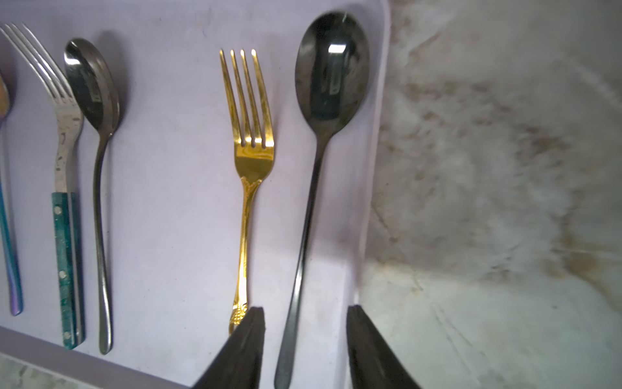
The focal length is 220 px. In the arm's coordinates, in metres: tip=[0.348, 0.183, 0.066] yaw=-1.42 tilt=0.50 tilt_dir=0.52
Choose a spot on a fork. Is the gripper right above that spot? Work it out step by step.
Fork: pixel (253, 147)
Spot straight below the gripper: (320, 280)
Gap right in the image ≈ -0.043 m
Gap up in the image ≈ 0.077 m
Image right, in the arm's axes = (cos(yaw), sin(yaw)) = (cos(-1.42), sin(-1.42)) = (0.150, -0.989)
Image up, in the arm's axes = (-sin(yaw), cos(yaw)) = (0.989, 0.150)
Move = gap right · image right + gap up · image up = -0.043 · (0.150, -0.989) + 0.077 · (0.989, 0.150) = (0.070, 0.054) m
New position = tip + move = (0.348, 0.183) + (0.070, 0.054) = (0.418, 0.237) m
Length of the move = √(0.070² + 0.054²) = 0.088 m
Lined up (within 0.02 m)? 0.088 ≥ 0.02, so no
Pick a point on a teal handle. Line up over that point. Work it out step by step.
Teal handle: pixel (65, 218)
Spot straight below the gripper: (320, 280)
Gap right in the image ≈ -0.189 m
Gap up in the image ≈ 0.032 m
Image right, in the arm's axes = (cos(yaw), sin(yaw)) = (cos(-1.42), sin(-1.42)) = (0.150, -0.989)
Image up, in the arm's axes = (-sin(yaw), cos(yaw)) = (0.989, 0.150)
Move = gap right · image right + gap up · image up = -0.189 · (0.150, -0.989) + 0.032 · (0.989, 0.150) = (0.003, 0.192) m
New position = tip + move = (0.348, 0.183) + (0.003, 0.192) = (0.351, 0.375) m
Length of the move = √(0.003² + 0.192²) = 0.192 m
Lined up to begin with (within 0.02 m)? 0.192 ≥ 0.02, so no
